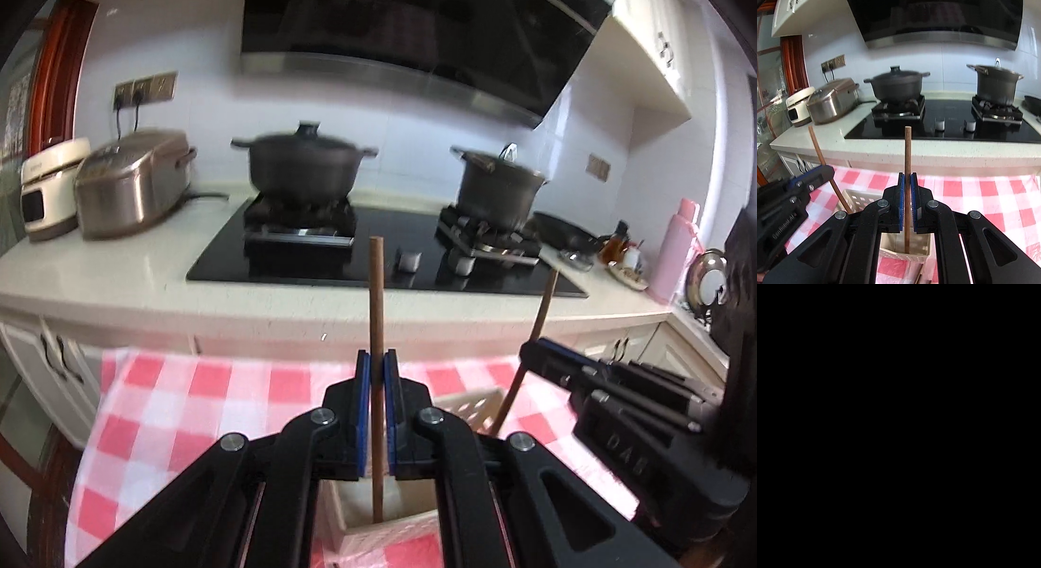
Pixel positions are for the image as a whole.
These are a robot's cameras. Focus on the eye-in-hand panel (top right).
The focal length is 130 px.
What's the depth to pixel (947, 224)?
0.059m
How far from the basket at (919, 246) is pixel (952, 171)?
0.234m
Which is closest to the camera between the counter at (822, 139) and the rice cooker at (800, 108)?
The counter
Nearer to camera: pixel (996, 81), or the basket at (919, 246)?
The basket at (919, 246)
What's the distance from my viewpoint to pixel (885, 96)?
0.546m
